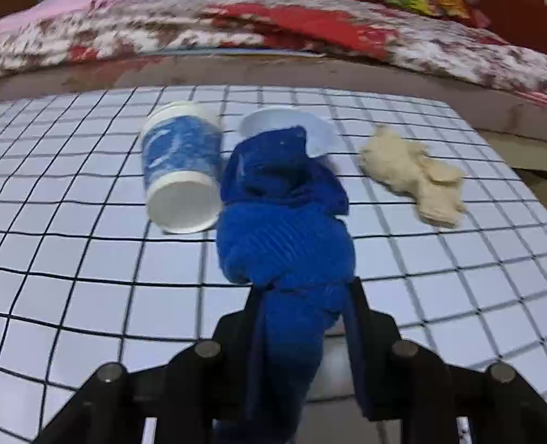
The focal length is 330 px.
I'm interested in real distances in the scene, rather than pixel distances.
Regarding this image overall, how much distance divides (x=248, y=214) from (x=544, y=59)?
0.915 metres

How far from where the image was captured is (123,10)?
1.392ft

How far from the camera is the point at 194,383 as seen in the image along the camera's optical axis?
0.068m

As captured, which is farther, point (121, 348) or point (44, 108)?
point (44, 108)

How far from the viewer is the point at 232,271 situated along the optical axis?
0.110m

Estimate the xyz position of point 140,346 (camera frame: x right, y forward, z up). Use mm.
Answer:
(-77, 169, -72)

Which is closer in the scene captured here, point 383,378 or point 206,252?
point 383,378

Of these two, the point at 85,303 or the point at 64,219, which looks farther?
the point at 64,219

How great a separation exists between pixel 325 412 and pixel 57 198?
270 mm

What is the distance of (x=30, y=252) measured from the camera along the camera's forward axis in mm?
205

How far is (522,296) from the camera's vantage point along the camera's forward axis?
0.641 ft

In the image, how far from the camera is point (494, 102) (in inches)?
21.44

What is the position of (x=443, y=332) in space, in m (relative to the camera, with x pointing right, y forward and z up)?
(0.106, 0.181, -0.072)

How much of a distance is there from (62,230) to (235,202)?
0.623ft

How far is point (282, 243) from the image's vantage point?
0.107 metres

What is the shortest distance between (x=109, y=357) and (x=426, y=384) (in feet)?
0.548

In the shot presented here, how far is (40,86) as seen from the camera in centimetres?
43.6

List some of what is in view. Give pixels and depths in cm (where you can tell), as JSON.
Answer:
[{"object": "crumpled blue cloth", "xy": [285, 232], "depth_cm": 10.8}, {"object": "checked table", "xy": [20, 244]}, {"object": "tipped blue-and-white cup", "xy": [181, 168], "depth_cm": 20.4}, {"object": "beige crumpled wad", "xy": [417, 171], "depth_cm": 25.4}]
